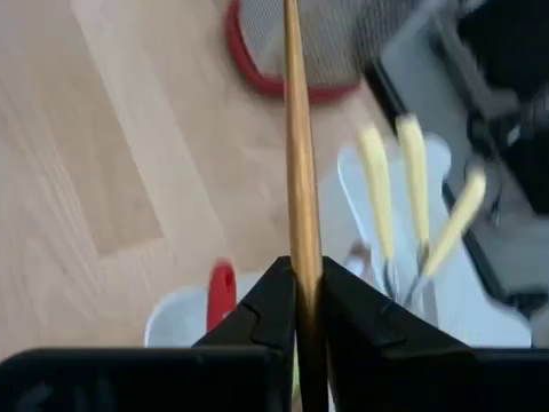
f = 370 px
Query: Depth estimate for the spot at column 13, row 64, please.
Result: 27.6 cm or so.
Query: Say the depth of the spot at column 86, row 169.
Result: 27.8 cm or so.
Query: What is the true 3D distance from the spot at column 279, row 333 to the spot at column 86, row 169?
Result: Approximately 26.4 cm.
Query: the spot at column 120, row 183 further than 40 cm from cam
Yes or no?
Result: no
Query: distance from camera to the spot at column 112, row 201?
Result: 27.9 cm from the camera.
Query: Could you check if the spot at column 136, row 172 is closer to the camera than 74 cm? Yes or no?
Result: yes
